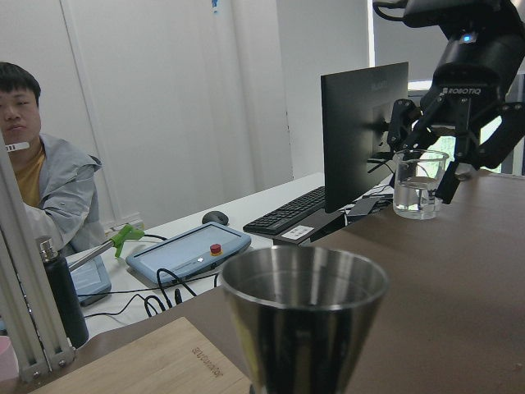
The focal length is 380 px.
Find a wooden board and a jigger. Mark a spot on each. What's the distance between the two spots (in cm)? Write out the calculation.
Wooden board: pixel (174, 359), depth ≈ 51.1 cm
Jigger: pixel (312, 312), depth ≈ 14.6 cm
Offset in the image plane ≈ 22.0 cm
Depth offset = 51.1 − 14.6 = 36.5 cm
Distance = √(offset in the image plane² + depth offset²) = √(22.0² + 36.5²) = 42.6 cm
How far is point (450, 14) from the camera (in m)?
0.37
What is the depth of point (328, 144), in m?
0.85
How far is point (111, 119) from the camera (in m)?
2.39
